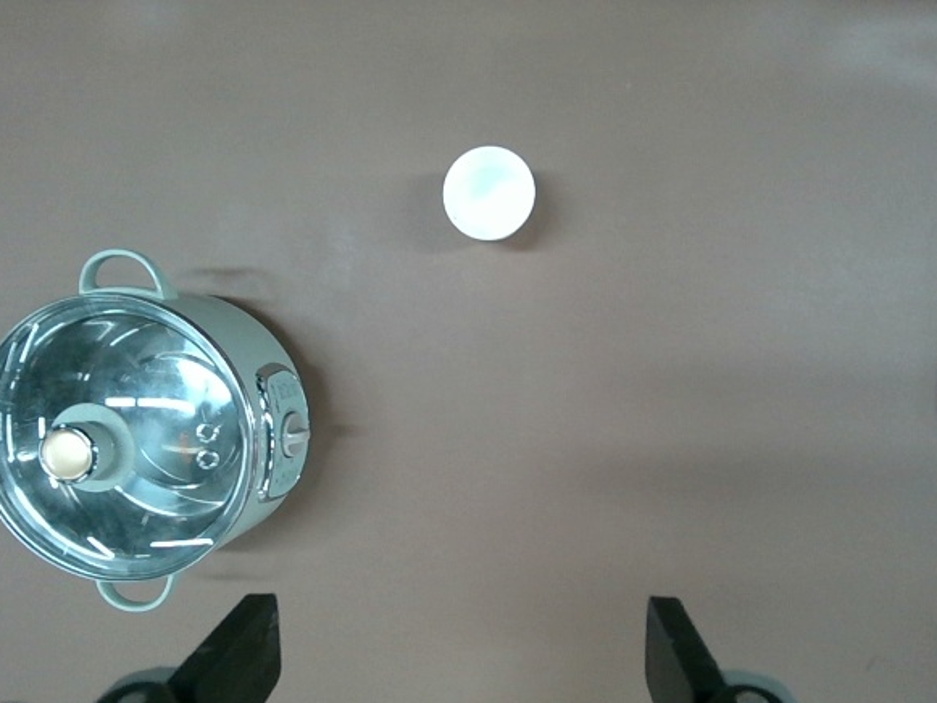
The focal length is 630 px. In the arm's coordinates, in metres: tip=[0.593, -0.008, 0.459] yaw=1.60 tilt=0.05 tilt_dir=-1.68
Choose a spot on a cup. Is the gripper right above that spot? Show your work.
Cup: pixel (489, 192)
Spot straight below the gripper: (513, 418)
Offset right in the picture ≈ -0.016 m
Offset up in the picture ≈ 0.206 m
Picture right, in the arm's axes = (cos(yaw), sin(yaw)) = (cos(1.60), sin(1.60)) = (-0.029, 1.000)
Picture up, in the arm's axes = (-sin(yaw), cos(yaw)) = (-1.000, -0.029)
Move = offset right × picture right + offset up × picture up = -0.016 × (-0.029, 1.000) + 0.206 × (-1.000, -0.029) = (-0.206, -0.022) m
Goal = tip + move = (0.593, -0.008) + (-0.206, -0.022) = (0.387, -0.030) m
Length of the move = √((-0.206)² + (-0.022)²) = 0.207 m
Lined up (within 0.02 m)? 0.207 ≥ 0.02, so no
